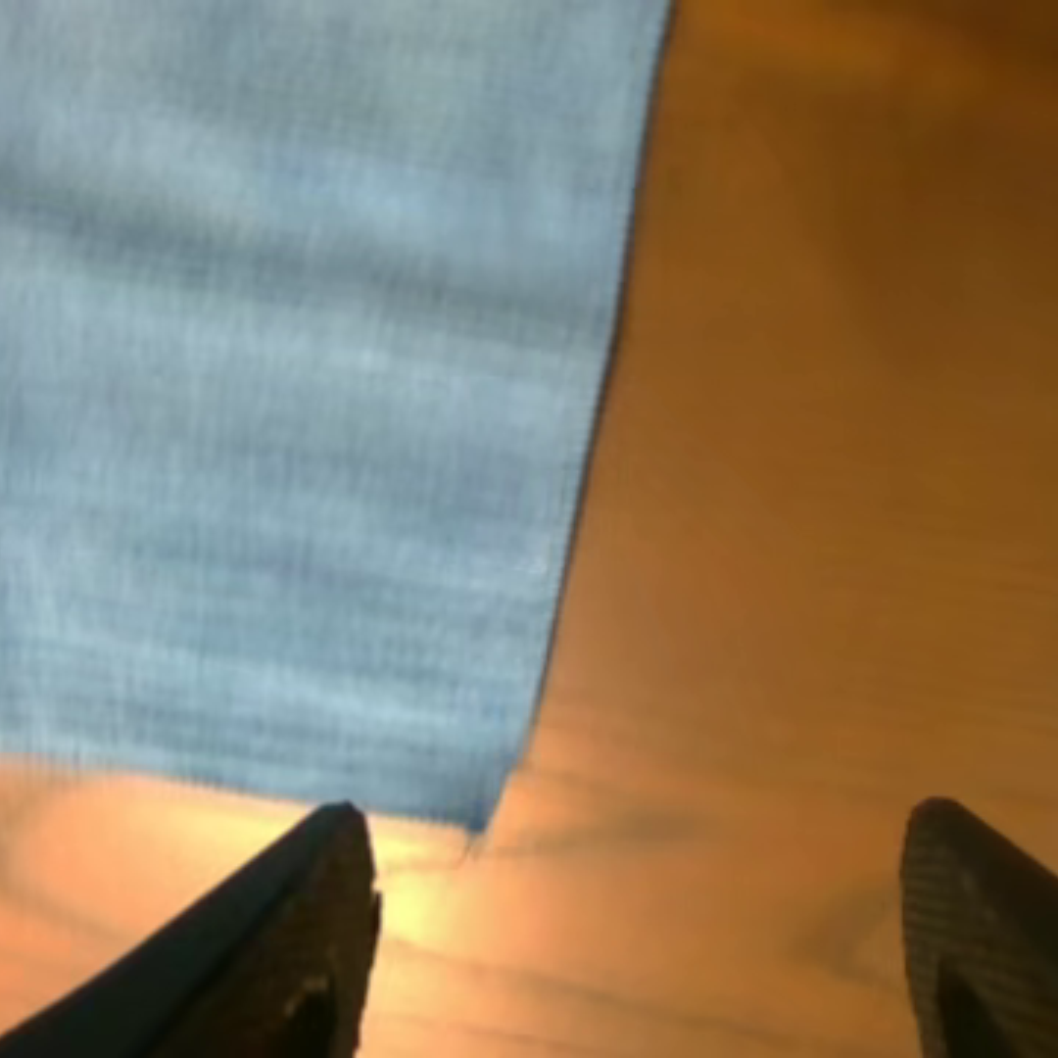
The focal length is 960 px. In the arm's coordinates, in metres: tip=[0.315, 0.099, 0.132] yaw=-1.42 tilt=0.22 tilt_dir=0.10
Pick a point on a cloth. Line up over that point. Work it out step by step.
Cloth: pixel (160, 260)
Spot straight below the gripper: (622, 545)
Offset right in the picture ≈ -0.107 m
Offset up in the picture ≈ 0.068 m
Picture right, in the arm's axes = (cos(yaw), sin(yaw)) = (cos(-1.42), sin(-1.42)) = (0.150, -0.989)
Picture up, in the arm's axes = (-sin(yaw), cos(yaw)) = (0.989, 0.150)
Move = offset right × picture right + offset up × picture up = -0.107 × (0.150, -0.989) + 0.068 × (0.989, 0.150) = (0.051, 0.116) m
Target = tip + move = (0.315, 0.099) + (0.051, 0.116) = (0.366, 0.215) m
Length of the move = √(0.051² + 0.116²) = 0.127 m
Lined up before moving (within 0.02 m)? 0.127 ≥ 0.02, so no
